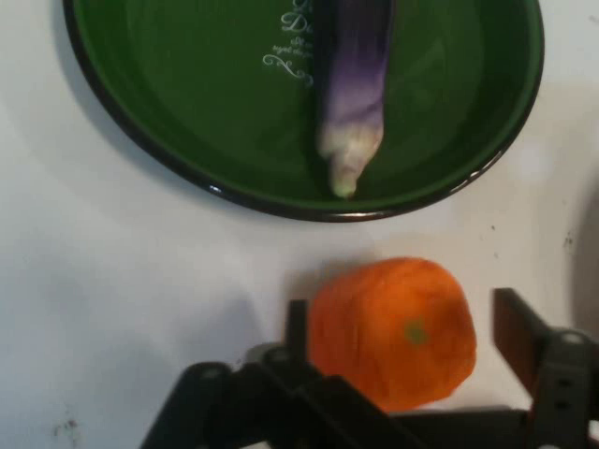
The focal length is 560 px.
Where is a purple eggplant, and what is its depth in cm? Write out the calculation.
Location: (352, 28)
Opposite edges: (318, 99), (383, 99)
Span in the image = 383 - 318 = 65 px
Real span: about 2.9 cm
Distance from the camera = focal length * real span / span in the image = 560 * 2.9 / 65 = 25.0 cm
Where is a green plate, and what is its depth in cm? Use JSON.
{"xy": [204, 79], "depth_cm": 26.6}
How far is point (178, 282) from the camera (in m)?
0.237
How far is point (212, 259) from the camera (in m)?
0.242
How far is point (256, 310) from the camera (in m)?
0.239
